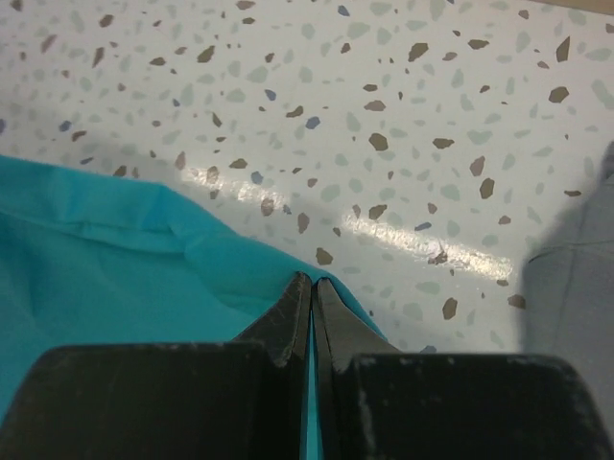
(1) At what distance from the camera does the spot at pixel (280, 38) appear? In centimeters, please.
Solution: About 40.6 cm
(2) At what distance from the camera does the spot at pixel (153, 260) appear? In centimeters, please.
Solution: About 28.2 cm
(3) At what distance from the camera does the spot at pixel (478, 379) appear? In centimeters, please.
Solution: About 3.2 cm
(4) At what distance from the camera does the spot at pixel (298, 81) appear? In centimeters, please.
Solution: About 39.7 cm
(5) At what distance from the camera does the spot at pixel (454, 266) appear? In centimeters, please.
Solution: About 35.3 cm
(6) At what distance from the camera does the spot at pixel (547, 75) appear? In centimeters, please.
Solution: About 35.8 cm
